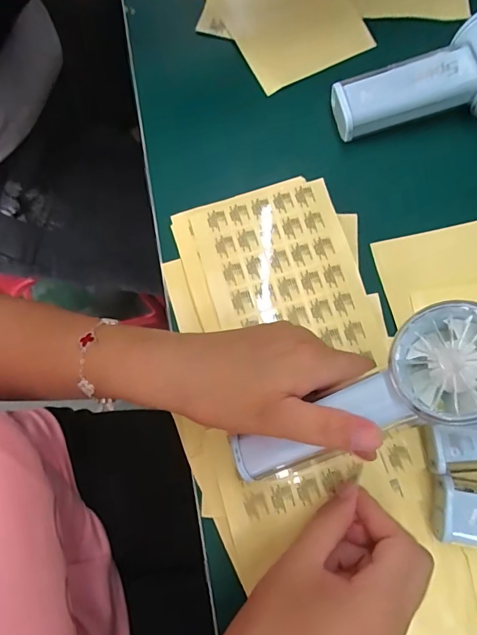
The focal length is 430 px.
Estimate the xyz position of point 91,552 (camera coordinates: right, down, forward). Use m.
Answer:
(-0.119, 0.192, 0.351)

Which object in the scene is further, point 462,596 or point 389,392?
point 462,596

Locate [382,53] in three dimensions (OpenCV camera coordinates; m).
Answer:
(0.122, -0.222, 0.360)

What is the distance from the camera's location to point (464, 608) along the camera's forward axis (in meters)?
0.25

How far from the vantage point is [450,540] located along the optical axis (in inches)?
9.39

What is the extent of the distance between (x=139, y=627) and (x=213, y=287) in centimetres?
34.9

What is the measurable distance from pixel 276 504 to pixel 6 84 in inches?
18.61

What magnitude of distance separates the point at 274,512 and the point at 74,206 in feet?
1.37

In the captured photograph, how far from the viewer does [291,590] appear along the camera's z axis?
21.1 cm

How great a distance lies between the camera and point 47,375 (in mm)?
286

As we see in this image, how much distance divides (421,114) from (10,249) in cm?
46.5

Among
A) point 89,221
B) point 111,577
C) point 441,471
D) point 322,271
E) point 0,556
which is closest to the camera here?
point 0,556

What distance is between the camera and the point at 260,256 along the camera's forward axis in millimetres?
308

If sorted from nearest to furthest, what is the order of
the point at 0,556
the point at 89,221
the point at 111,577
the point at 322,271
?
the point at 0,556 → the point at 322,271 → the point at 111,577 → the point at 89,221

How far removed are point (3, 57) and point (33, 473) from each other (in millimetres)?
408

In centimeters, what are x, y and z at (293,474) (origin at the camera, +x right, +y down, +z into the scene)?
(3.6, 10.1, 26.9)

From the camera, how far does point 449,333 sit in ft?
0.62

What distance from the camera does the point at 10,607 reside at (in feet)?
0.65

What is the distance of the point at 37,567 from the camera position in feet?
0.70

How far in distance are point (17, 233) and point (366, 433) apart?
47.8 cm

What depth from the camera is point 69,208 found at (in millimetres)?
516

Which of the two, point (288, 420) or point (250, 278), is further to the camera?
point (250, 278)
